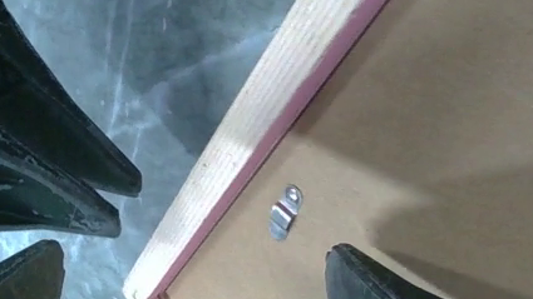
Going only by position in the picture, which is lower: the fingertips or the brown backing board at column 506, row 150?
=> the fingertips
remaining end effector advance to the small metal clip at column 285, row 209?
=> about 27 millimeters
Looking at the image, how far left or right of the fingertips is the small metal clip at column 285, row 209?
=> 28 millimeters to the right
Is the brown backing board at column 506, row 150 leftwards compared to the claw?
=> no
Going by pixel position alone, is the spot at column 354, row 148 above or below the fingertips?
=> above
